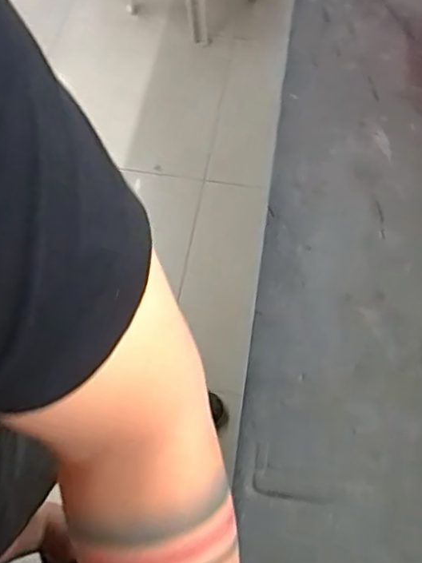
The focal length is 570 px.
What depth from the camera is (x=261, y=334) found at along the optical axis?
69.3 centimetres

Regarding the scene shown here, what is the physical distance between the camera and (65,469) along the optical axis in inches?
13.04

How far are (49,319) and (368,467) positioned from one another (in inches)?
19.43

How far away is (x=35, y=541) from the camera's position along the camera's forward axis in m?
1.118

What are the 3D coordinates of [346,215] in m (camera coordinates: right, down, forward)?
(0.185, -0.092, 0.760)

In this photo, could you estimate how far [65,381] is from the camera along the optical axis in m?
0.256

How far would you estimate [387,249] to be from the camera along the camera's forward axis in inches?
28.87

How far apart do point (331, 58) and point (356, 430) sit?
1.887 feet

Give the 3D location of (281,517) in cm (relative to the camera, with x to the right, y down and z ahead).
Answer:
(7.5, 23.6, 61.0)

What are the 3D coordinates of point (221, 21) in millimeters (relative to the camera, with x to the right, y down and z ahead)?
(42, -979, 2060)

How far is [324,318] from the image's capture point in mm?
691

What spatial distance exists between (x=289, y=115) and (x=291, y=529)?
0.536m

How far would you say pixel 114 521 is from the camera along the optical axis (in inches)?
12.70

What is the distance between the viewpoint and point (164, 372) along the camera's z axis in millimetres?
301

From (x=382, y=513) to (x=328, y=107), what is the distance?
21.19 inches

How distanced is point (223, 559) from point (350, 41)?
0.802m

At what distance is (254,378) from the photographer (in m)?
0.674

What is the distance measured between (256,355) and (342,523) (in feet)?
0.638
